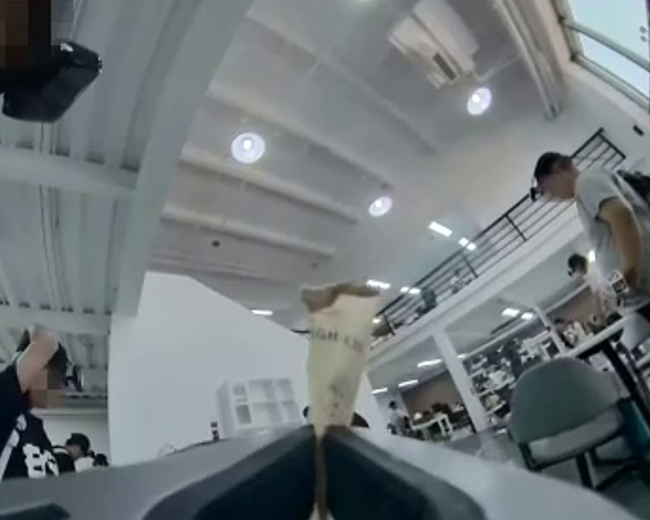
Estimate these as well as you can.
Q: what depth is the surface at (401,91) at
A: Approximately 526.3 cm.
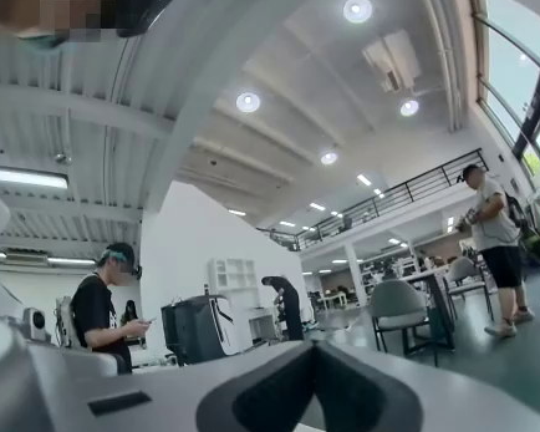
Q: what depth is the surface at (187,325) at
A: Approximately 213.0 cm.
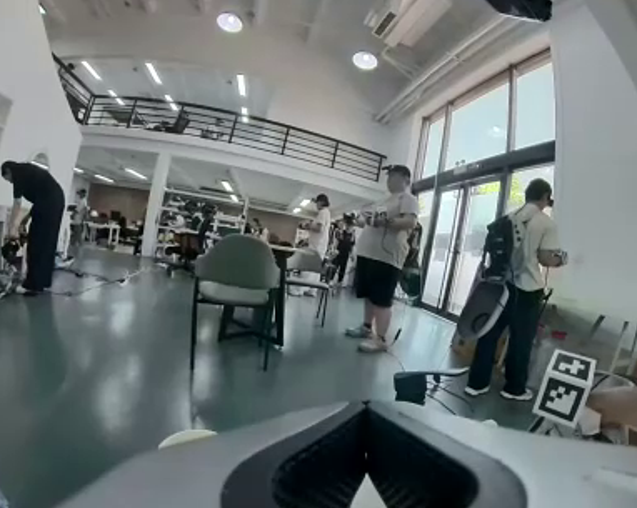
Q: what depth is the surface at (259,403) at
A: Approximately 112.9 cm.
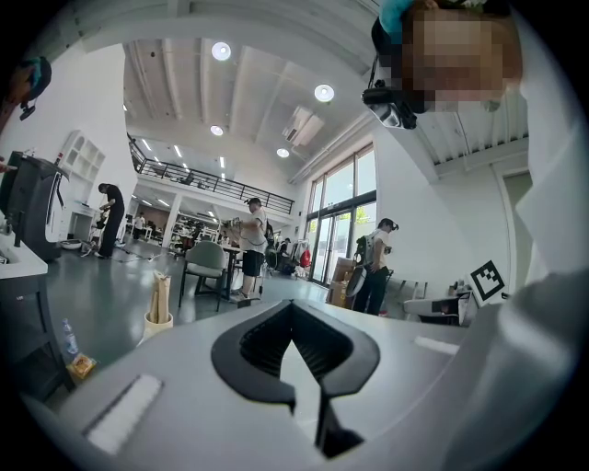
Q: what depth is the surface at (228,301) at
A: Approximately 173.1 cm.
